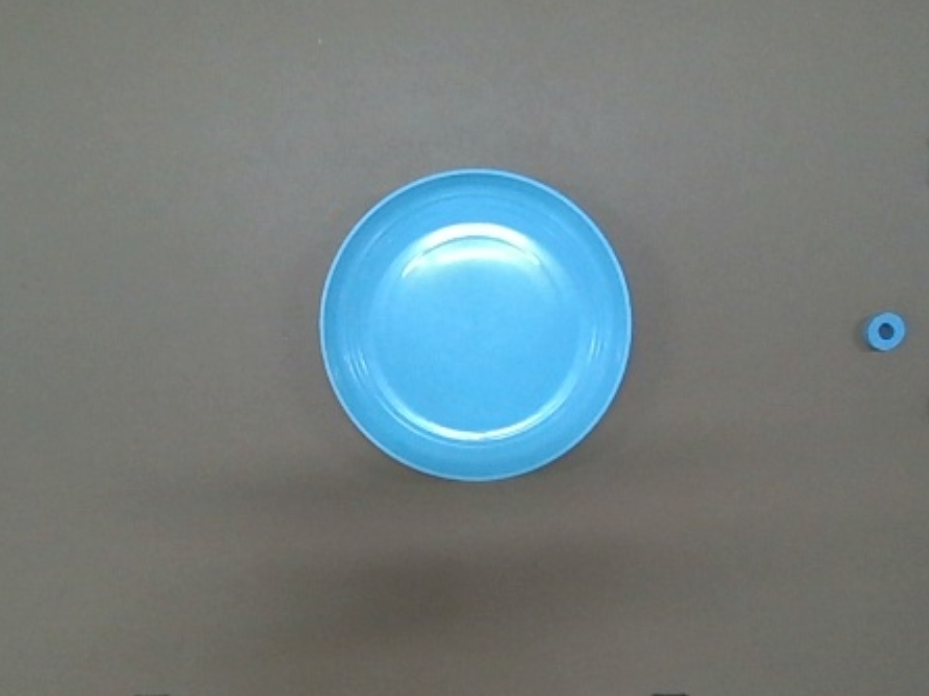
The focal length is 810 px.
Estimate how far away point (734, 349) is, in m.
0.54
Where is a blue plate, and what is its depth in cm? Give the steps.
Position in the image: (473, 313)
Endpoints: (321, 326), (630, 326)
Size in the image = 630 - 321 = 309 px
Real size ~ 19.7 cm
Depth = focal length * real size / size in the image = 810 * 19.7 / 309 = 51.6 cm
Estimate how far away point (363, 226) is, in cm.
50.7
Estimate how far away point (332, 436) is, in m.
0.55
